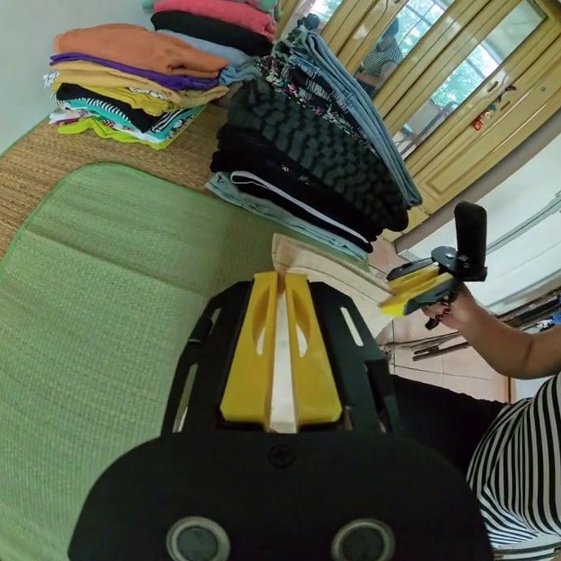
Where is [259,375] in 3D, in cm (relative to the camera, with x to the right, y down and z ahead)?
(-0.7, 3.1, 7.2)

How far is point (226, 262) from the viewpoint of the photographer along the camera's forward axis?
0.363 metres

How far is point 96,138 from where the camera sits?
0.333m

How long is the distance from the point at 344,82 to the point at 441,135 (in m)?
1.074

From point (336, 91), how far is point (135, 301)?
38.8cm

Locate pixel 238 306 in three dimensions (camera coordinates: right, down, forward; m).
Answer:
(-0.018, 0.011, 0.099)

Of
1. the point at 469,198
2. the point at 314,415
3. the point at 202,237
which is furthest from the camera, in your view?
the point at 469,198

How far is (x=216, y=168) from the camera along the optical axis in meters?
0.369

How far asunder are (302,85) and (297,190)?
7.06 inches

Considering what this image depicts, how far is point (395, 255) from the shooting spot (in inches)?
60.14

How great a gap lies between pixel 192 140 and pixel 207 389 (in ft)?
1.768

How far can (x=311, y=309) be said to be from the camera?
9.8 cm

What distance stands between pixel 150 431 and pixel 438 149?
59.16 inches

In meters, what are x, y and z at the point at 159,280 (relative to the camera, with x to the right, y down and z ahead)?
(-0.174, -0.001, 0.305)

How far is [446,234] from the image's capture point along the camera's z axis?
1281 millimetres

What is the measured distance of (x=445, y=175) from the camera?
1045 millimetres

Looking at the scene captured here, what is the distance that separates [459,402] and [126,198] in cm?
76.5

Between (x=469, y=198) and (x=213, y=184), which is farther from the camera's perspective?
(x=469, y=198)

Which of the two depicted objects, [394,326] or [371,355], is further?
[394,326]

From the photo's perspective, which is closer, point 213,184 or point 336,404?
point 336,404

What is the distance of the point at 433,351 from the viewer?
1068mm

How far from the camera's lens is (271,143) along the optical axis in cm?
31.9

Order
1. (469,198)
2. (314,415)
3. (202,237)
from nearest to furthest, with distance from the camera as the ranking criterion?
(314,415)
(202,237)
(469,198)
